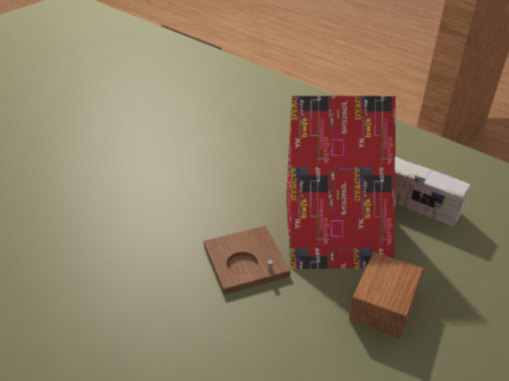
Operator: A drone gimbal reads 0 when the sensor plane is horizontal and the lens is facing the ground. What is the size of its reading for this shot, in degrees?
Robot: 51
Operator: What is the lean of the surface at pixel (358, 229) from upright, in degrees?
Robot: 38
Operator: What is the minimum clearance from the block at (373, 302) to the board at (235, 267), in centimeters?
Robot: 6.6
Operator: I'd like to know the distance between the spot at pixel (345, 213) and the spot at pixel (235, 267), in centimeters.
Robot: 11.7
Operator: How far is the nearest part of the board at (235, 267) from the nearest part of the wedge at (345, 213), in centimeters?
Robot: 0.4
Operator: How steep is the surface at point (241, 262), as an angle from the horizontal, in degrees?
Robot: 0
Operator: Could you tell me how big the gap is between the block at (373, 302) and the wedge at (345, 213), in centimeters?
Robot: 0.7
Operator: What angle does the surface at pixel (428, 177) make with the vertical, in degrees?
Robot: 90
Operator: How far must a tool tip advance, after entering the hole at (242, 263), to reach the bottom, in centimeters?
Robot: 0.5
